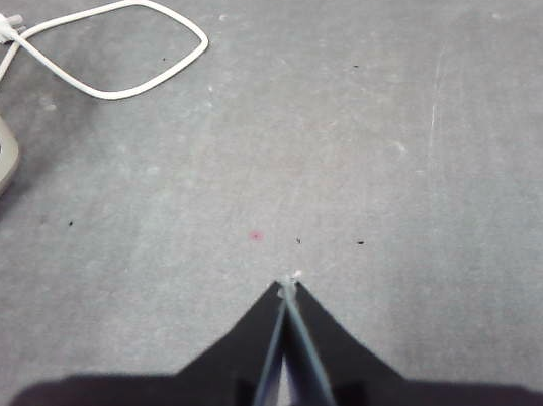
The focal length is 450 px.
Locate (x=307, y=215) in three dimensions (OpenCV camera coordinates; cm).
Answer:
(3.2, 1.1, 39.6)

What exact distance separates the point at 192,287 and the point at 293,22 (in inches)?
14.78

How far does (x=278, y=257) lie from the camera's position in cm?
37.2

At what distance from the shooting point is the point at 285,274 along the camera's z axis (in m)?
0.36

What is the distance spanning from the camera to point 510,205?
1.297 ft

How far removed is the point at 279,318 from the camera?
0.11 metres

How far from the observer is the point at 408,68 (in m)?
0.52

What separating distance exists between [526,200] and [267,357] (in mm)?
386

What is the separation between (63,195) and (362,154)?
0.906ft

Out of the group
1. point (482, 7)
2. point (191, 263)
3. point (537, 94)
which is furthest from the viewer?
point (482, 7)

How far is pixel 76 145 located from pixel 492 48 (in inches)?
18.81

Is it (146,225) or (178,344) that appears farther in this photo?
(146,225)

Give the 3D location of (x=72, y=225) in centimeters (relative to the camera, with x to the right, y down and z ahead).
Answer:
(-16.7, 1.9, 39.5)

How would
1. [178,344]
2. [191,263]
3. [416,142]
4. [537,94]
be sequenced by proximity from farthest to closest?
[537,94]
[416,142]
[191,263]
[178,344]

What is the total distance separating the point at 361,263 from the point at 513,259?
0.406 ft

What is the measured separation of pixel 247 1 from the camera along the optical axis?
60.6 cm

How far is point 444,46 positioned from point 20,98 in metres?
0.48

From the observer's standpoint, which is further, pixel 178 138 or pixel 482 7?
pixel 482 7

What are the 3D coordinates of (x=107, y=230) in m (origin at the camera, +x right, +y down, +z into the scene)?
(-0.137, 0.023, 0.391)

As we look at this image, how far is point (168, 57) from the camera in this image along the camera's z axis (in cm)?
53.5

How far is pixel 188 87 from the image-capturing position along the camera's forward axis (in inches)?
19.76

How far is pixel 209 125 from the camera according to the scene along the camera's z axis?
0.47m

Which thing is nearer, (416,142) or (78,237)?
(78,237)
